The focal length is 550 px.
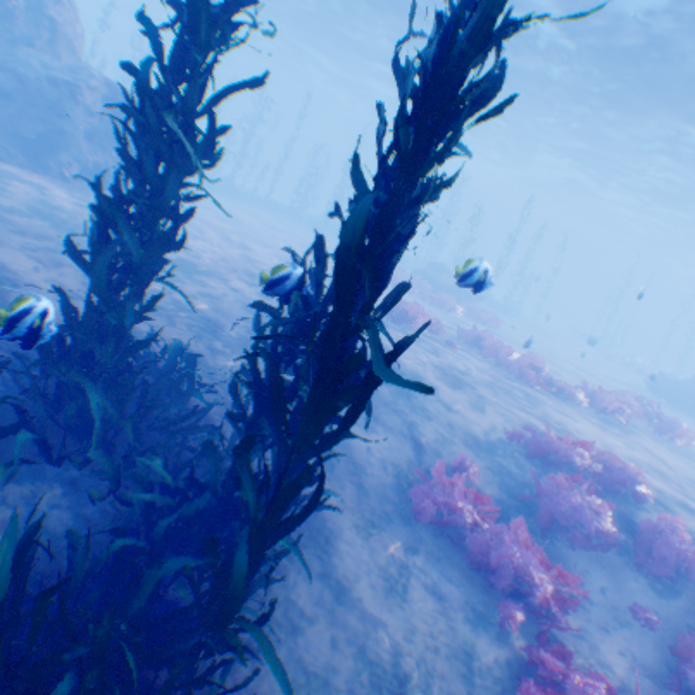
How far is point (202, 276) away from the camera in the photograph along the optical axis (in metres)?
12.4

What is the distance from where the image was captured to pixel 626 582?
26.7 ft

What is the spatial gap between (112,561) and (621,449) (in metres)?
11.3

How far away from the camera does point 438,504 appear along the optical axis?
8.01 meters

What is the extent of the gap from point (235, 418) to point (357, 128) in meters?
78.7

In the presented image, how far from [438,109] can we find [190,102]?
2.85 metres

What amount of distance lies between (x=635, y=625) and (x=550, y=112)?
32169 mm

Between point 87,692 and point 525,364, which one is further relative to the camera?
point 525,364

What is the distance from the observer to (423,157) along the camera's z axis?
356 cm

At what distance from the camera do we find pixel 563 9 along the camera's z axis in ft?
65.8

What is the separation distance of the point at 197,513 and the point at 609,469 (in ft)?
25.3

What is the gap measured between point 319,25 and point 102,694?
40756 mm

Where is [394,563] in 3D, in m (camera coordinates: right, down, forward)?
(0.64, 2.75, 7.11)

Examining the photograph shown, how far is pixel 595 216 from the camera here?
60050 mm

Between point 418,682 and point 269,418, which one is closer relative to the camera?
point 269,418

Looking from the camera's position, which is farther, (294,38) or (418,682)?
(294,38)

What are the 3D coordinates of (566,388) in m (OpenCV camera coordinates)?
(6.54, 1.22, 15.74)

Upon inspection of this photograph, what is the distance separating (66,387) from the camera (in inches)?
239

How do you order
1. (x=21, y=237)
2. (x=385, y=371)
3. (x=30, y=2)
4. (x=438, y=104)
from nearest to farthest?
(x=385, y=371) < (x=438, y=104) < (x=21, y=237) < (x=30, y=2)

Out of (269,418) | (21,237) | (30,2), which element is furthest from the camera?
(30,2)

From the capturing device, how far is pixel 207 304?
10.7 meters

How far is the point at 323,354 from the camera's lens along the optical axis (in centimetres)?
384

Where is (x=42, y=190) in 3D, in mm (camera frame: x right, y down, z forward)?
(-7186, -3782, 14031)
